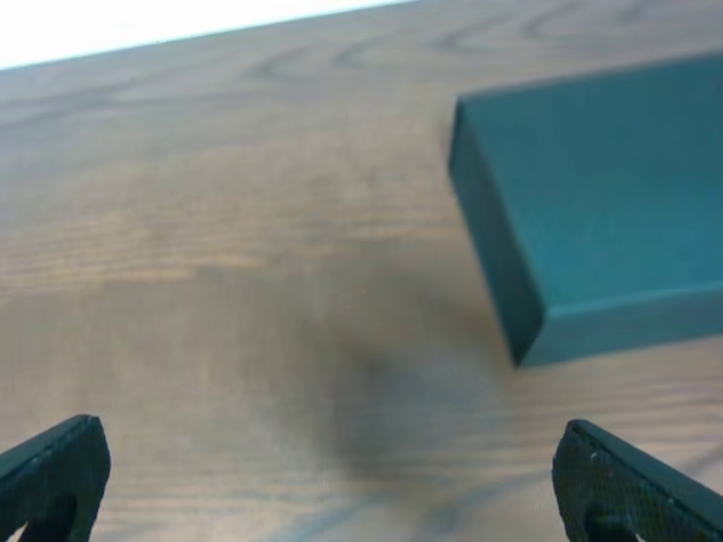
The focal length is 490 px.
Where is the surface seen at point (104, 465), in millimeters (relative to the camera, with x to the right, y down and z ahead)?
(-52, 39, 94)

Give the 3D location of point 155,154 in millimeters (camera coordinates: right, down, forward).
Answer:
(-201, -114, 464)

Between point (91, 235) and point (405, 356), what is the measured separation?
291 millimetres

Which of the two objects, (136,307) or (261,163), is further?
(261,163)

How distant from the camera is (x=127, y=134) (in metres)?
0.481

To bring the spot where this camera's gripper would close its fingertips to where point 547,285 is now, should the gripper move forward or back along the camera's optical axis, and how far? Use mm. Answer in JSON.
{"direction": "forward", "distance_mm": 177}

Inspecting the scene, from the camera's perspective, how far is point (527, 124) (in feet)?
1.105

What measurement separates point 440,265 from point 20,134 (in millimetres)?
460

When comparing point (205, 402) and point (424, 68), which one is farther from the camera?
point (424, 68)

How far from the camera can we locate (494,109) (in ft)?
1.139

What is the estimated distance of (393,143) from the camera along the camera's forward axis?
45.3 cm

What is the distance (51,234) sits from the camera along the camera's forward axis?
0.416 meters

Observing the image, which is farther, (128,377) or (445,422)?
(128,377)

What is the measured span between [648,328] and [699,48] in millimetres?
356

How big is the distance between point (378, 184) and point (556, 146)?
0.495 feet

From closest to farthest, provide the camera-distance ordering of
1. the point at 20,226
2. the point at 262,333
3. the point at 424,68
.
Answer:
the point at 262,333 < the point at 20,226 < the point at 424,68

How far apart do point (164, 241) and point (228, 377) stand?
141 mm

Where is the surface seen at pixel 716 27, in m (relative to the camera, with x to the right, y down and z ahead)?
(0.358, -0.246, 0.516)

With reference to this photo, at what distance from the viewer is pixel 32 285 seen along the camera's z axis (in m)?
0.386

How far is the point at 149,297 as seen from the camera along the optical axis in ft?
1.233

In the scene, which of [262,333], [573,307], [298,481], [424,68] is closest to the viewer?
[573,307]

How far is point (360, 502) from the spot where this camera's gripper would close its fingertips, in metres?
0.223

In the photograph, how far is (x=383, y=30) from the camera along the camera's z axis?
55.0 centimetres

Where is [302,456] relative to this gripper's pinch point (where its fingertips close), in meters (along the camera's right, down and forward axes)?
(-0.030, 0.084, 0.212)

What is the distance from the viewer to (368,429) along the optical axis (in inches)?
12.40

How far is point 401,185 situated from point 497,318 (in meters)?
0.142

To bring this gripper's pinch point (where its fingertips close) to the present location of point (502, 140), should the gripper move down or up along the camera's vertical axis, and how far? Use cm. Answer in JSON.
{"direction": "up", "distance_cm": 12.0}
